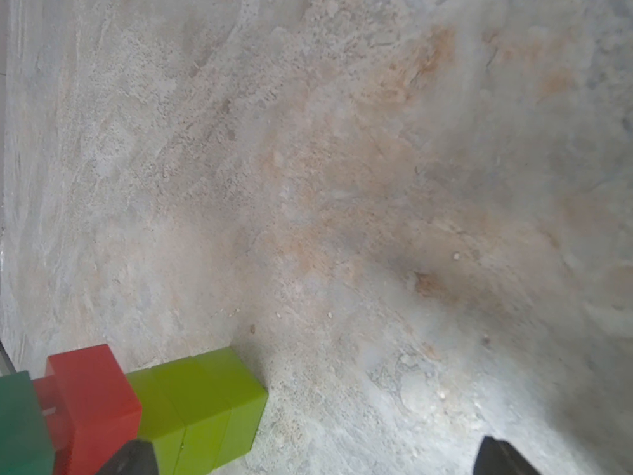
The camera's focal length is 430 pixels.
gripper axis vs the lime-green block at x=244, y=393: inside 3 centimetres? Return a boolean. false
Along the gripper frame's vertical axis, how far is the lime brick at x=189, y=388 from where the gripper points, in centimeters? down by 4.9
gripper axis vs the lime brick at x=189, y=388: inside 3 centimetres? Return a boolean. false
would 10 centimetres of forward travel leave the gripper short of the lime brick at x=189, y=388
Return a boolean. false
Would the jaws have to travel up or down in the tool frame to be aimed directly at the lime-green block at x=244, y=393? down
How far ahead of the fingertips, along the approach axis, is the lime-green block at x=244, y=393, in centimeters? 6.6
